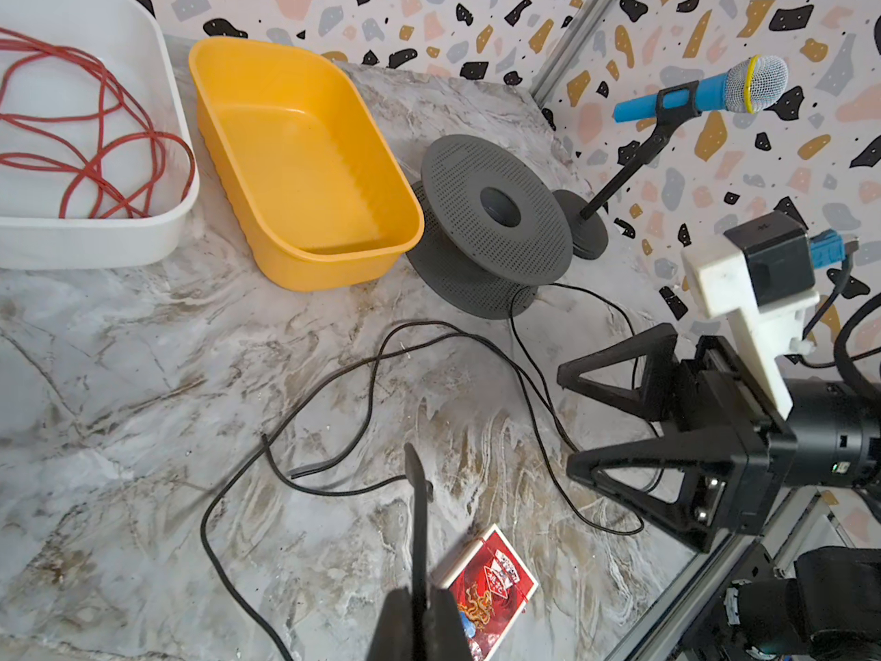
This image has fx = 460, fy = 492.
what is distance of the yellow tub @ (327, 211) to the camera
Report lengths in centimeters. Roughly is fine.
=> 48 centimeters.
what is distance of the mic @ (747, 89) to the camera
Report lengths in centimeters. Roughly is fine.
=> 48 centimeters.
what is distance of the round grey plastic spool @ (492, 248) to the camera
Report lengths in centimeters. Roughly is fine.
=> 47 centimeters.
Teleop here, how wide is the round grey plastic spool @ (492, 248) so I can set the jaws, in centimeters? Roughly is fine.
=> 17 centimeters.
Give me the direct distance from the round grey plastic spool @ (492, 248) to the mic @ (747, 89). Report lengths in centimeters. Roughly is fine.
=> 31 centimeters.
